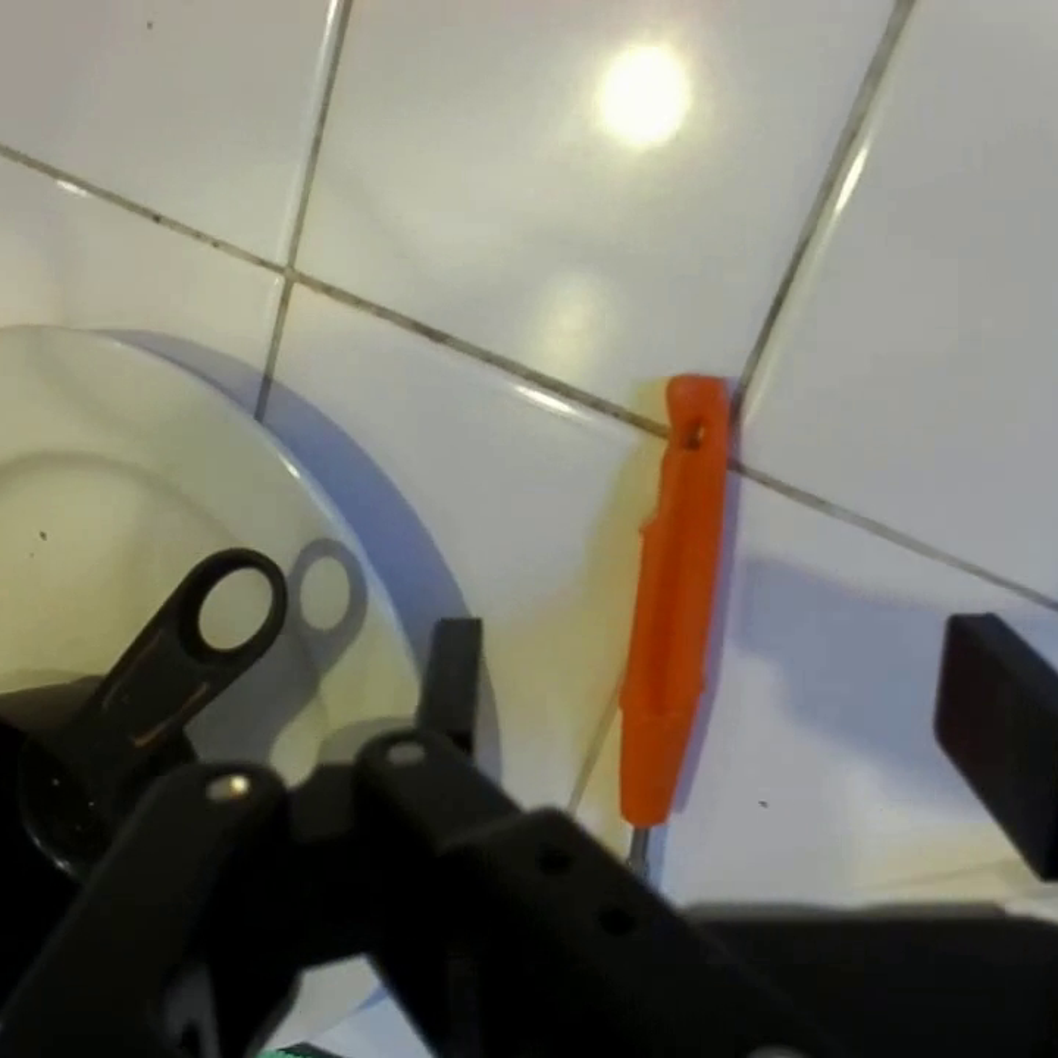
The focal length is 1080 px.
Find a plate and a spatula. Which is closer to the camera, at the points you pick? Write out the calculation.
Plate: pixel (11, 573), depth ≈ 30.6 cm
Spatula: pixel (670, 617), depth ≈ 23.4 cm
Compare the depths: 23.4 < 30.6
Closer to the camera: spatula
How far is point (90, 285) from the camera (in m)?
0.285
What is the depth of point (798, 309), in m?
0.217
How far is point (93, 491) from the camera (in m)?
0.285
